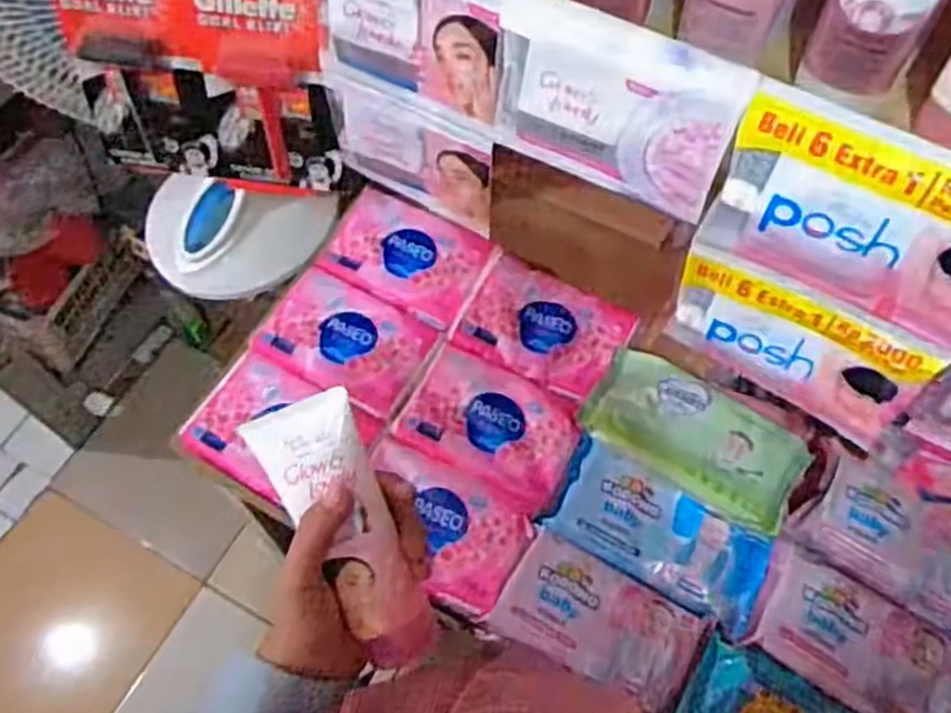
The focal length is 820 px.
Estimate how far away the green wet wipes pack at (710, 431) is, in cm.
69.8
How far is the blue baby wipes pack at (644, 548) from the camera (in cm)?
68.9
